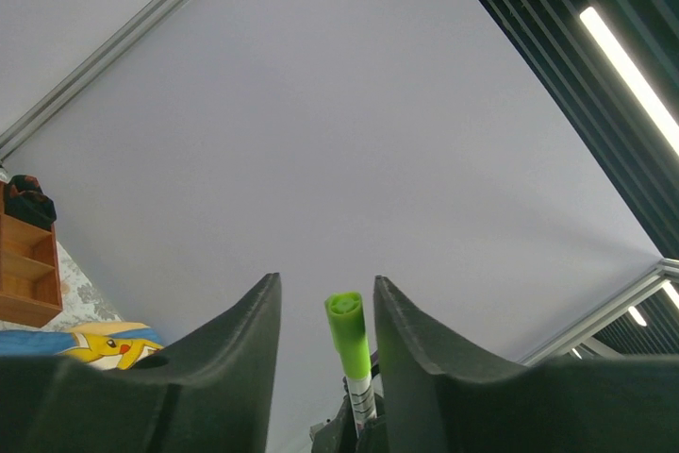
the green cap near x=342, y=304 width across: 0.011m.
